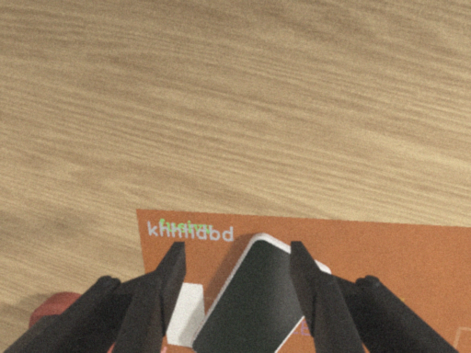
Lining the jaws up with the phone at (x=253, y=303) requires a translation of 1 centimetre to the right and 9 centimetres down.
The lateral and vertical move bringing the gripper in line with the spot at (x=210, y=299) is 2 centimetres to the left and 10 centimetres down.
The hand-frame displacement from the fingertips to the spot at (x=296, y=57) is 4 centimetres to the right, 10 centimetres up and 7 centimetres forward.
